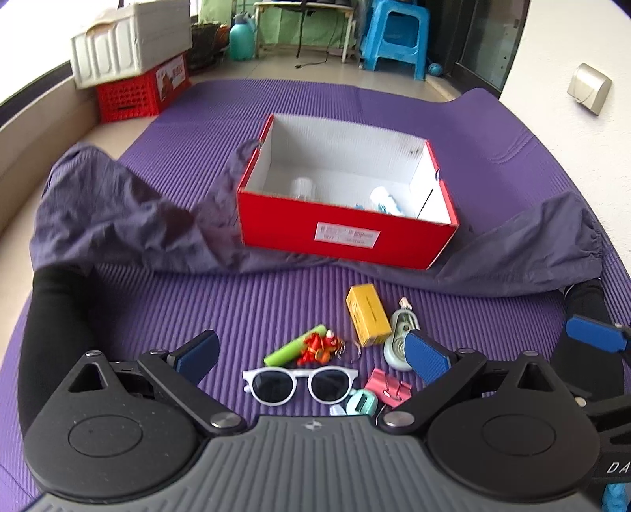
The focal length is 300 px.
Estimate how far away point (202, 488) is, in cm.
3.8
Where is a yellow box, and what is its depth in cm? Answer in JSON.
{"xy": [366, 312], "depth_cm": 34.4}
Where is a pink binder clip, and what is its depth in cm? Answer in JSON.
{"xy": [393, 392], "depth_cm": 29.2}
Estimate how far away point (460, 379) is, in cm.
7.4
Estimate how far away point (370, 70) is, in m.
1.274
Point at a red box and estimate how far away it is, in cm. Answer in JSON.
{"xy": [345, 158], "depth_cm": 51.9}
